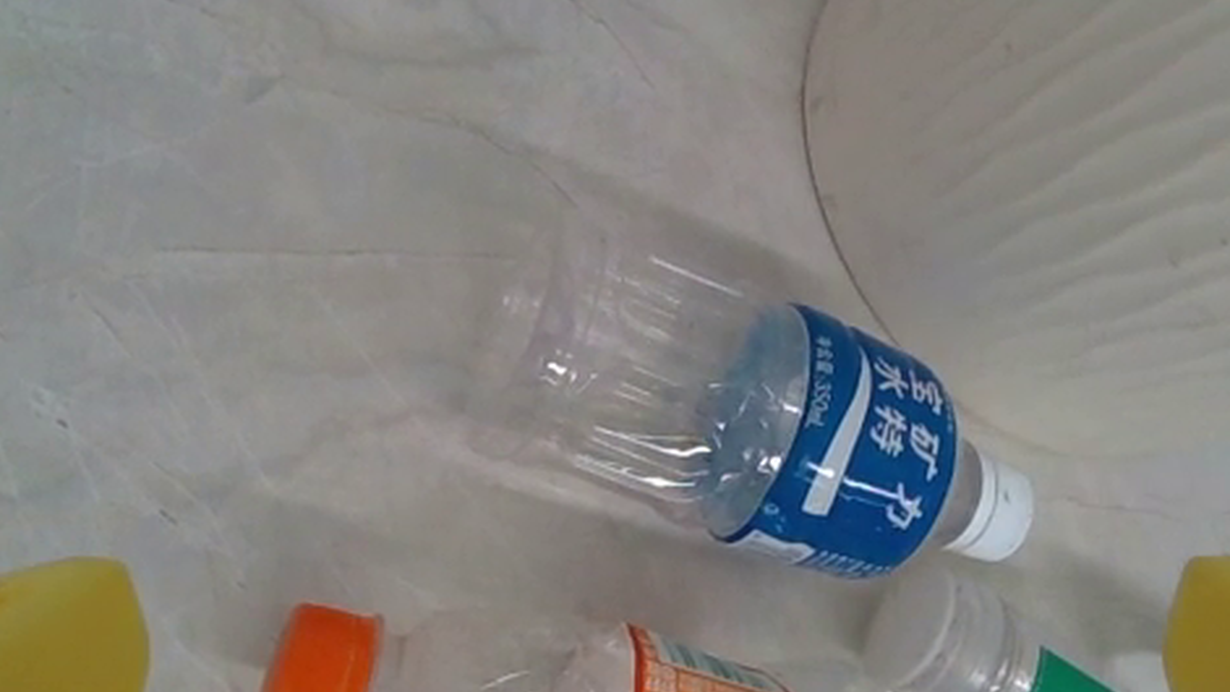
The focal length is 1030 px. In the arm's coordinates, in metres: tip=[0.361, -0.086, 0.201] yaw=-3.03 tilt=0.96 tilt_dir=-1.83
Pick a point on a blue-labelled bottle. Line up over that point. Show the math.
Blue-labelled bottle: at (769, 424)
Where the gripper would land: (333, 651)
Offset right in the image ~ 0.095 m
Offset up in the image ~ 0.052 m
Image right, in the arm's axes = (cos(yaw), sin(yaw)) = (cos(-3.03), sin(-3.03)) = (-0.994, -0.111)
Image up, in the arm's axes = (-sin(yaw), cos(yaw)) = (0.111, -0.994)
Move = offset right * image right + offset up * image up = 0.095 * (-0.994, -0.111) + 0.052 * (0.111, -0.994) = (-0.089, -0.062) m
Target = tip + move = (0.361, -0.086) + (-0.089, -0.062) = (0.272, -0.148) m
Distance to move = sqrt((-0.089)**2 + (-0.062)**2) = 0.108 m
Lined up to begin with (within 0.02 m)? 0.108 >= 0.02, so no
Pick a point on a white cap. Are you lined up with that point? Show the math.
White cap: at (1001, 523)
Where the gripper would land: (333, 651)
Offset right in the image ~ 0.178 m
Offset up in the image ~ 0.033 m
Image right, in the arm's axes = (cos(yaw), sin(yaw)) = (cos(-3.03), sin(-3.03)) = (-0.994, -0.111)
Image up, in the arm's axes = (-sin(yaw), cos(yaw)) = (0.111, -0.994)
Move = offset right * image right + offset up * image up = 0.178 * (-0.994, -0.111) + 0.033 * (0.111, -0.994) = (-0.173, -0.053) m
Target = tip + move = (0.361, -0.086) + (-0.173, -0.053) = (0.188, -0.139) m
Distance to move = sqrt((-0.173)**2 + (-0.053)**2) = 0.181 m
Lined up (within 0.02 m)? 0.181 >= 0.02, so no
